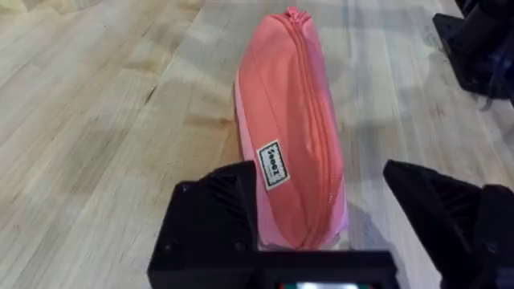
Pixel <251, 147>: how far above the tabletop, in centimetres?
Its height is 4.5 cm.
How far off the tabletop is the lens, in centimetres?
The camera is at 22.8 cm.
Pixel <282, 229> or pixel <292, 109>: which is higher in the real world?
Pixel <292, 109> is higher.
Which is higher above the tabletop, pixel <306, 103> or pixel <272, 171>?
Pixel <306, 103> is higher.
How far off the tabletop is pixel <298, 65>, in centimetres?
It's 10.0 cm up.
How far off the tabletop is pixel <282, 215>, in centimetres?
Its height is 4.7 cm.
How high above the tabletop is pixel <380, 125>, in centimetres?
Its height is 0.0 cm.
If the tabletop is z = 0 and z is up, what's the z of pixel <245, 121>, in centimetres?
Its height is 4.5 cm.
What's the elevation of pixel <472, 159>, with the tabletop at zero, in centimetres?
It's 0.0 cm up.
